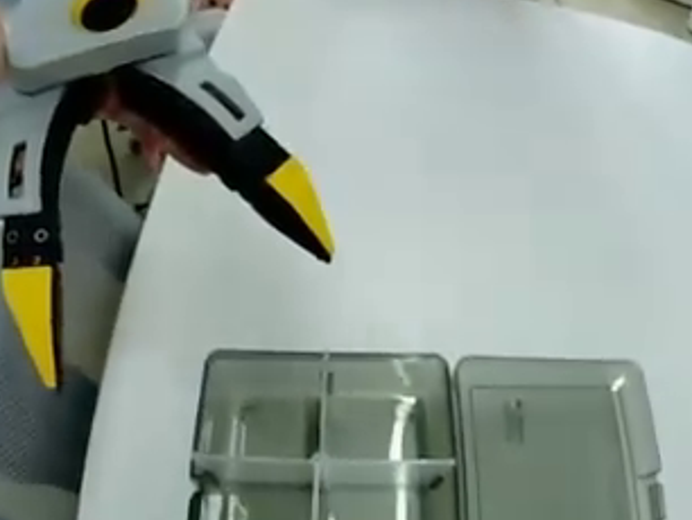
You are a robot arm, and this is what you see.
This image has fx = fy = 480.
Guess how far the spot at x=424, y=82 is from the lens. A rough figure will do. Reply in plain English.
Measured from the camera, the spot at x=424, y=82 is 45 centimeters away.
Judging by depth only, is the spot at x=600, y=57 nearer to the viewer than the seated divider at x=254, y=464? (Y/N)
N.
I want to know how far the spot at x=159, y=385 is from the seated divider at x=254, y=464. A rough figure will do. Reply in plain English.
The Euclidean distance from the spot at x=159, y=385 to the seated divider at x=254, y=464 measures 8 centimeters.
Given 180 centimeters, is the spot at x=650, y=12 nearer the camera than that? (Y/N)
N.
